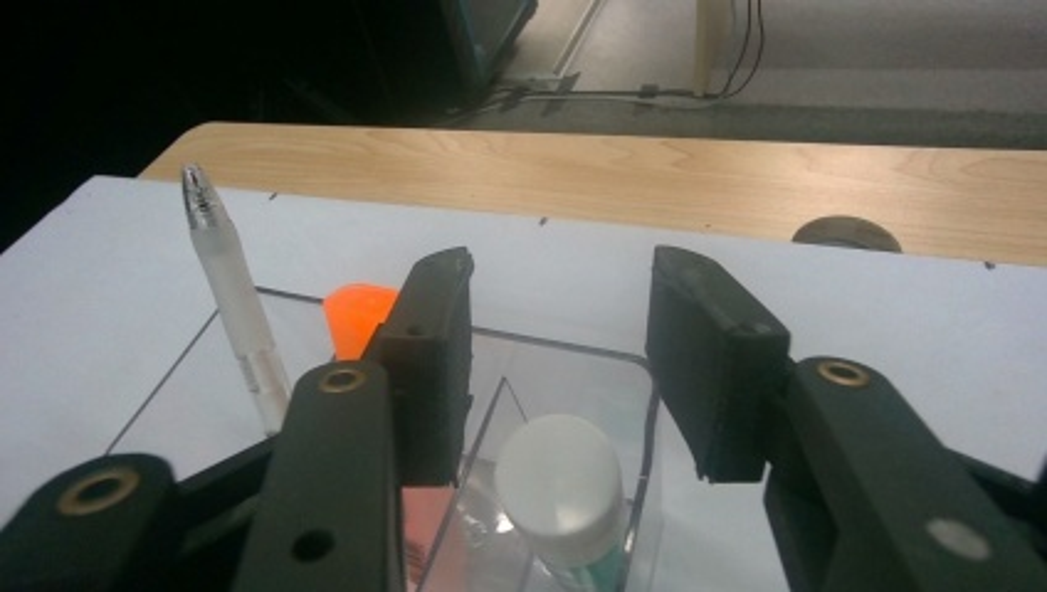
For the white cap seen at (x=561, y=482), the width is 24 mm.
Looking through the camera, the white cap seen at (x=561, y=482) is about 107 mm away.
